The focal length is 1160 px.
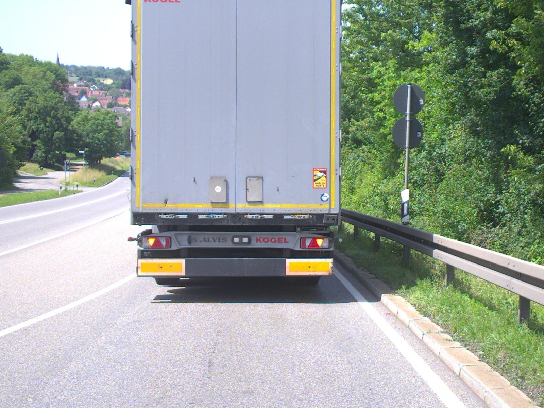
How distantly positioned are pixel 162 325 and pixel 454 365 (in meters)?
3.88

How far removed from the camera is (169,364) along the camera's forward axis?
9731 mm

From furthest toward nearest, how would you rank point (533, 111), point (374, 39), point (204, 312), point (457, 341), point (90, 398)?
point (374, 39) > point (533, 111) > point (204, 312) > point (457, 341) > point (90, 398)

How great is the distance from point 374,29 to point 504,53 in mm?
18831

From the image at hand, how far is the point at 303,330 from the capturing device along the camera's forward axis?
11916mm

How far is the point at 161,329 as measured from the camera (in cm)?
1198

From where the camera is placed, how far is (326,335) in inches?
454

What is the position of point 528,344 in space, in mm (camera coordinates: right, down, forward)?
(2027, 1107, 9187)

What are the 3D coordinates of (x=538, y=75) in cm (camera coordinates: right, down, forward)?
(450, -216, 1958)

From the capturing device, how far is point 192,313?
1363cm

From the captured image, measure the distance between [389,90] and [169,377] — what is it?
3062 cm

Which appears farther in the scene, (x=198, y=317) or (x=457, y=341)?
(x=198, y=317)

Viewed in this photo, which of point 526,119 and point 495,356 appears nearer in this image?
point 495,356

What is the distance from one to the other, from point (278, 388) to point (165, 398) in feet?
2.78

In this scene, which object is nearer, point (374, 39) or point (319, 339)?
point (319, 339)

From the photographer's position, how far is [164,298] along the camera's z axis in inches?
584

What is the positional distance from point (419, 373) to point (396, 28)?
29.6 m

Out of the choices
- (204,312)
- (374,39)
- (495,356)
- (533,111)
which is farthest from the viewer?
(374,39)

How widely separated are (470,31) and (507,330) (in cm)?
1274

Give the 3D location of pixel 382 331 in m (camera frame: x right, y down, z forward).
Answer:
(1.13, 1.29, 11.82)

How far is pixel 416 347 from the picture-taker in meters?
10.6

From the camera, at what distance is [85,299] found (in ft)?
48.3

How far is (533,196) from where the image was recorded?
20816 mm
